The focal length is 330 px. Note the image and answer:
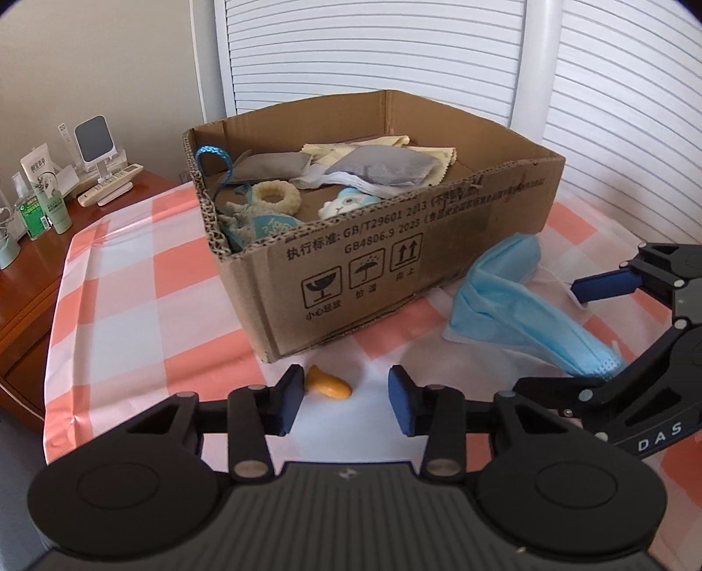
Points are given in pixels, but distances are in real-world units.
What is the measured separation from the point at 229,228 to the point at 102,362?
4.89 inches

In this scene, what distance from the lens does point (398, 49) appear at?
1.446ft

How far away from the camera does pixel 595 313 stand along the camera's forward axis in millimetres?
194

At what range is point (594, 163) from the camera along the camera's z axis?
1.094 ft

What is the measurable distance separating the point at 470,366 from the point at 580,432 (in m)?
0.111

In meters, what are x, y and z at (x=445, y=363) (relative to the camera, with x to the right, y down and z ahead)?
(0.054, 0.037, 0.173)

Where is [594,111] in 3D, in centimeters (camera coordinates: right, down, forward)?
(32.8, -24.4, 28.9)

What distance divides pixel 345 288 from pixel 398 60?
19.87 inches

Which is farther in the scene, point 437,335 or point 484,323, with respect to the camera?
point 437,335

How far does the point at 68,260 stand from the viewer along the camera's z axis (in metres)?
0.250

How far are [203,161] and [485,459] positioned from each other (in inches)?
13.75

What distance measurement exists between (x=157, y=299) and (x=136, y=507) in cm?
19.9

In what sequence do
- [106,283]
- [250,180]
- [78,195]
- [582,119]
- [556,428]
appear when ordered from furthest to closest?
[78,195] → [582,119] → [250,180] → [106,283] → [556,428]

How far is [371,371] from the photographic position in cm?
17.2

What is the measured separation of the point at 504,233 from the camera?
21.0cm

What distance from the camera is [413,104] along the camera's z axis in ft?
1.078

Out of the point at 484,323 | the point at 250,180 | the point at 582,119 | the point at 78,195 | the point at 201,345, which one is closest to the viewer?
the point at 484,323

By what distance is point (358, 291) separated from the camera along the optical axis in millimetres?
167

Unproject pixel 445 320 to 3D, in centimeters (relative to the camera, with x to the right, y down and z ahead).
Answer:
(6.0, 1.5, 19.3)

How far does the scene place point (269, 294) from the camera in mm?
135

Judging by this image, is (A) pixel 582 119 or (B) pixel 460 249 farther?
(A) pixel 582 119

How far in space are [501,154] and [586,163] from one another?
222mm

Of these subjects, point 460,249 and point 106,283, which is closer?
point 460,249
